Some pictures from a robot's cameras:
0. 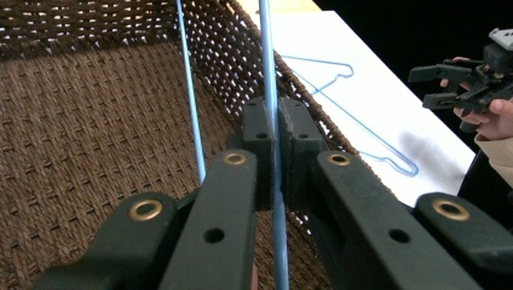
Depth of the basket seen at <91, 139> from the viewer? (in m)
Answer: 0.245 m
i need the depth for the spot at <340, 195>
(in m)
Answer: 0.065 m
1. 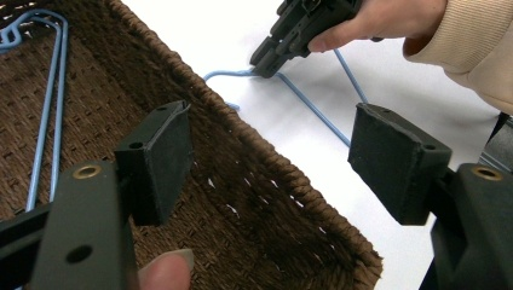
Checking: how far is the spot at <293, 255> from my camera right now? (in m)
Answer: 0.168 m
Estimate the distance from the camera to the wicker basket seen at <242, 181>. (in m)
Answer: 0.166 m
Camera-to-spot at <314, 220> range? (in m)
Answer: 0.122 m
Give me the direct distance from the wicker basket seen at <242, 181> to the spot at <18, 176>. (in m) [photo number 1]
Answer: 0.188 m
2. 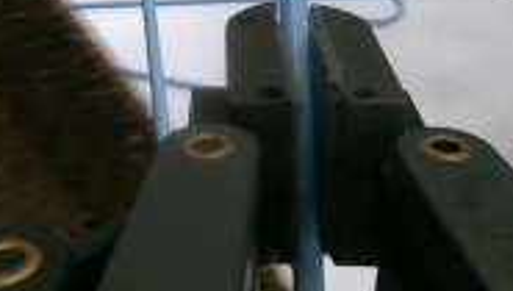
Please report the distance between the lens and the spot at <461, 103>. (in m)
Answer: 0.507 m
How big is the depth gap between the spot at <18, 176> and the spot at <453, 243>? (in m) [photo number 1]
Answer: 0.142 m
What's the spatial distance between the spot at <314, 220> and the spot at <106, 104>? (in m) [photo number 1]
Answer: 0.233 m
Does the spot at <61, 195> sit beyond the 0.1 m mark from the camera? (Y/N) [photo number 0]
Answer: Y
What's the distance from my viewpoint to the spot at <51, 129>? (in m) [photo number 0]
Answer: 0.233 m
